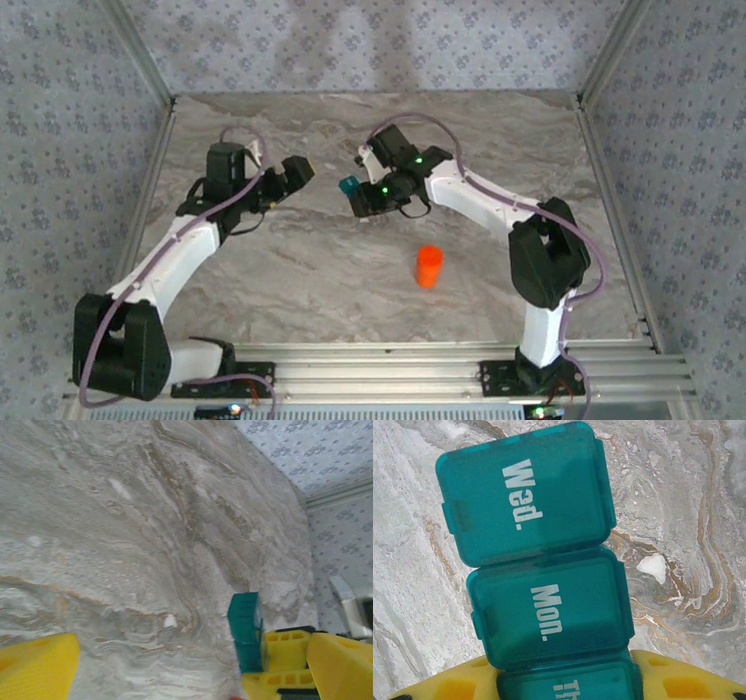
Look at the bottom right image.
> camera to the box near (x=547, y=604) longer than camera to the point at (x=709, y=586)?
No
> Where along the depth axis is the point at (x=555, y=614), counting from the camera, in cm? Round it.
7 cm
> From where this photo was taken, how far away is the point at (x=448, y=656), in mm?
268 mm
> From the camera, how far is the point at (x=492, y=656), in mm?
73 mm
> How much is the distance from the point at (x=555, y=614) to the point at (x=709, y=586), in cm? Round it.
14 cm
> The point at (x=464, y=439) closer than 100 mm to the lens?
No
